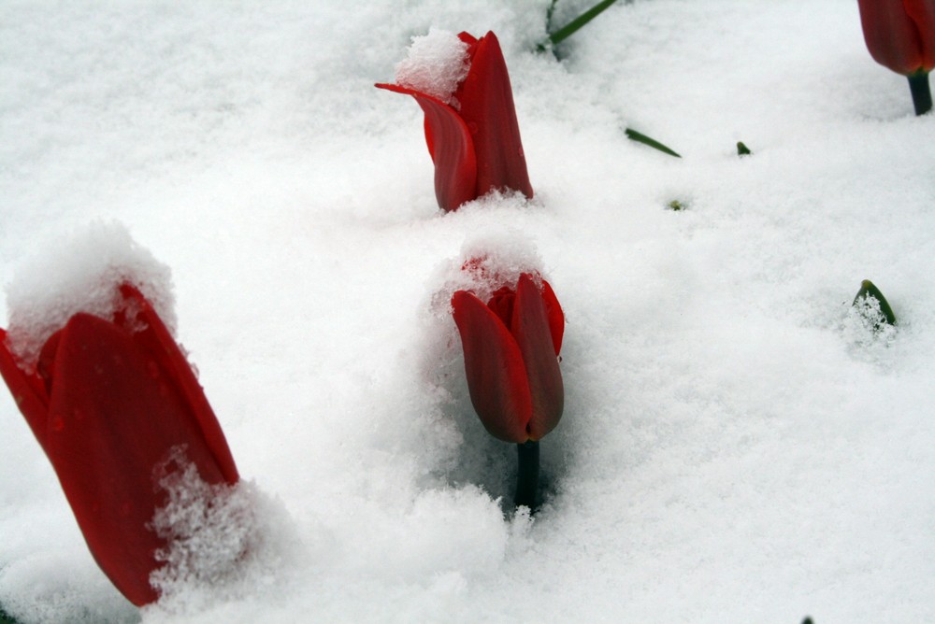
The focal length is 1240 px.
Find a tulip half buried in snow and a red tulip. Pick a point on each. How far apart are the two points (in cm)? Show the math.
Tulip half buried in snow: at (515, 367), depth ≈ 29.8 cm
Red tulip: at (474, 130), depth ≈ 39.2 cm
Gap across the image ≈ 7.1 cm
Depth gap = 39.2 − 29.8 = 9.4 cm
Distance = √(gap across the image² + depth gap²) = √(7.1² + 9.4²) = 11.8 cm
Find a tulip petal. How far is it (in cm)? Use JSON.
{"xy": [117, 445], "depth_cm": 25.7}
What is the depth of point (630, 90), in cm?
51.5
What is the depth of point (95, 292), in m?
0.255
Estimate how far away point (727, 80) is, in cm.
51.4
